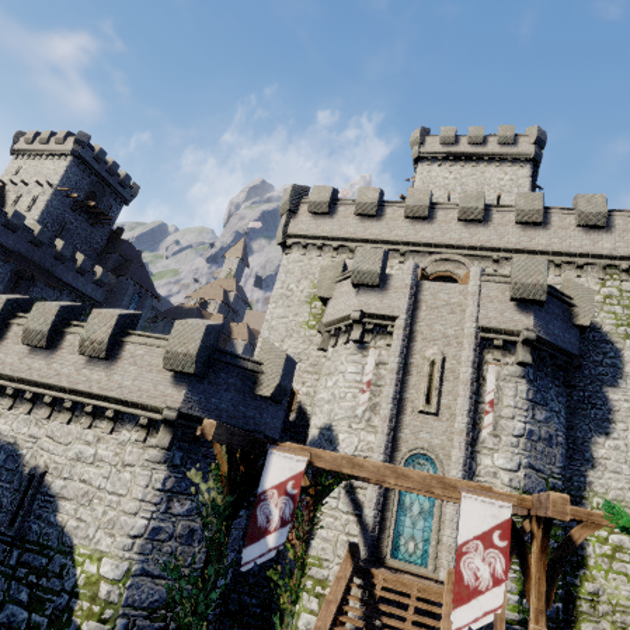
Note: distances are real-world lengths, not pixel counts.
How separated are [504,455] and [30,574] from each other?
55.5 feet

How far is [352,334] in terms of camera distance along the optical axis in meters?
20.2

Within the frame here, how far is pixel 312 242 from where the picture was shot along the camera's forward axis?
26.8 m

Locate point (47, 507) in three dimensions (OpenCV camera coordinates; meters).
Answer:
(-9.39, 6.69, 16.91)

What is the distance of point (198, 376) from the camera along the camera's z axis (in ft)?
54.8

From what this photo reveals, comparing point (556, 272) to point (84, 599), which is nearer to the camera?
point (84, 599)

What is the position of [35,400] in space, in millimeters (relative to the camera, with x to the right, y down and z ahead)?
(-11042, 3321, 18743)

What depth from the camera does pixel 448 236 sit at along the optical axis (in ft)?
80.1

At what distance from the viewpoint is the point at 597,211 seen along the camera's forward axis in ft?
72.4

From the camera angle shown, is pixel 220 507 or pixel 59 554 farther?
pixel 59 554

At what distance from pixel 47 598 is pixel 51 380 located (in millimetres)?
7270

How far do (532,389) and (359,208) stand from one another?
13.9 meters

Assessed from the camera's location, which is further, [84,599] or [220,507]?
[84,599]

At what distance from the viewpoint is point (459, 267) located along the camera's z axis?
24.0 metres

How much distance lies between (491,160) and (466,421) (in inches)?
1155

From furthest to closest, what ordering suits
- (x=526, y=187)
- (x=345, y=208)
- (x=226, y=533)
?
1. (x=526, y=187)
2. (x=345, y=208)
3. (x=226, y=533)

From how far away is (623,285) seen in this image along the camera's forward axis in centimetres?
2127

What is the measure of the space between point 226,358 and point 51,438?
7287 millimetres

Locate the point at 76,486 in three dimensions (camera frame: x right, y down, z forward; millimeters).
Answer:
(-8405, 5995, 16906)

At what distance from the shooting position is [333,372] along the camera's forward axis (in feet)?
69.9

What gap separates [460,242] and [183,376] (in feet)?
52.4

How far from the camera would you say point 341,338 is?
21.7m

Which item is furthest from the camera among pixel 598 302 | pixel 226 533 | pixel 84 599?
pixel 598 302
